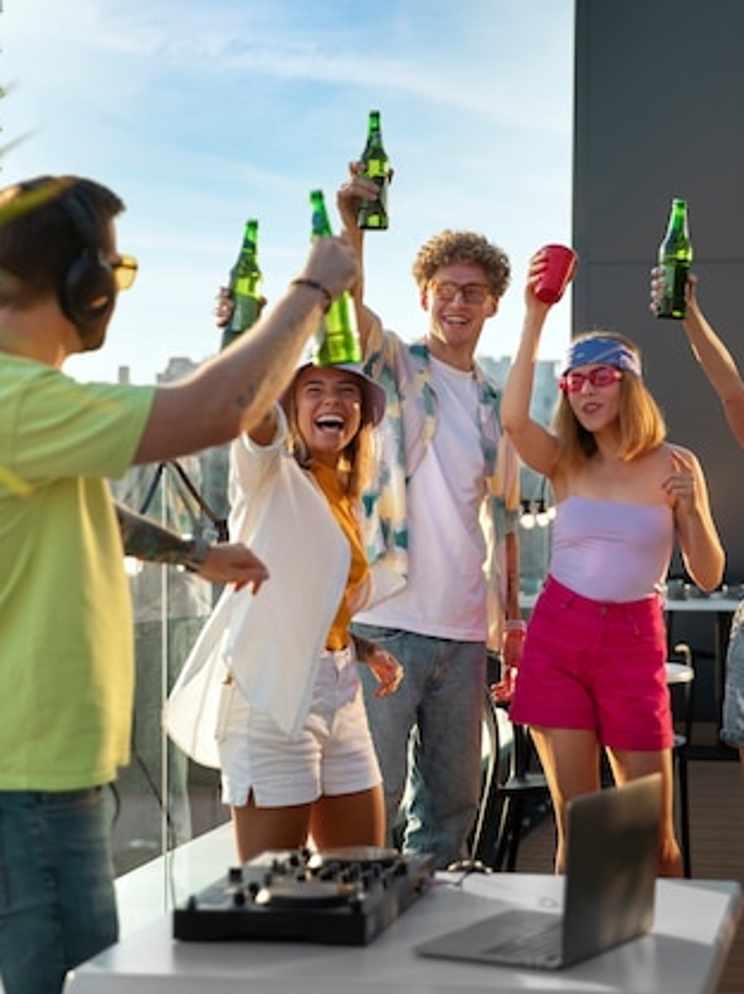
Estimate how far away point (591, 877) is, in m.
1.871
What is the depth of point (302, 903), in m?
1.927
